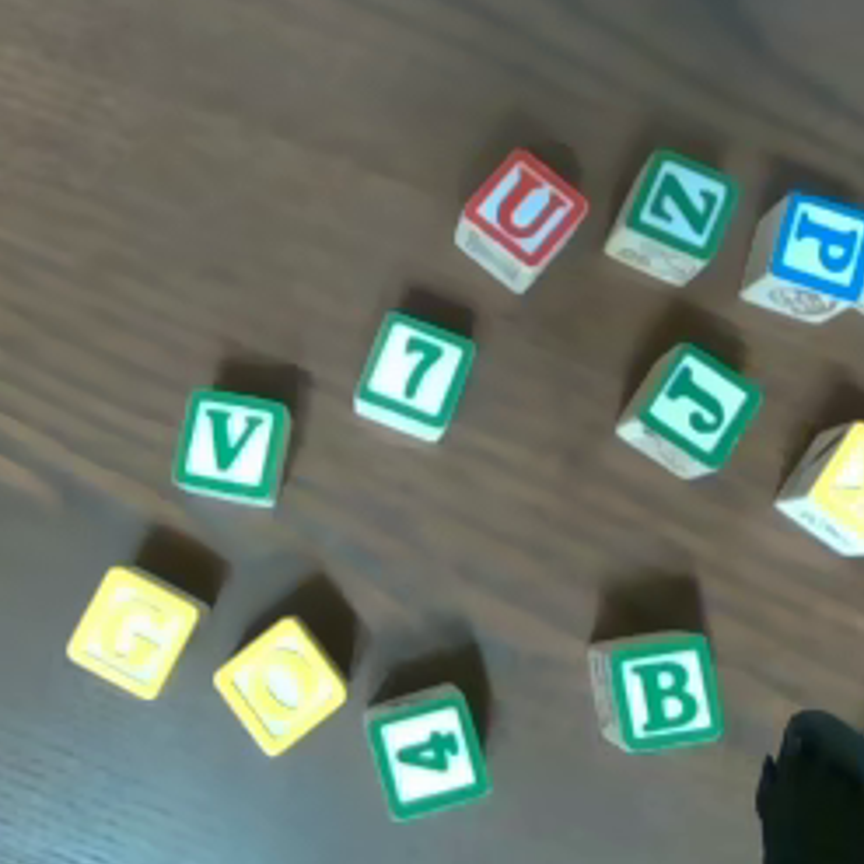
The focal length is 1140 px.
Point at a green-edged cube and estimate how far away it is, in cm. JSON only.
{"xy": [418, 358], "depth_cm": 35.0}
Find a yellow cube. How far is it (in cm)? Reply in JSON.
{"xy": [278, 680], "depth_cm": 33.4}
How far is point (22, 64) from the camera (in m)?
0.399
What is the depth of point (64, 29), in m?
0.402
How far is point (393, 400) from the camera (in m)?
0.348
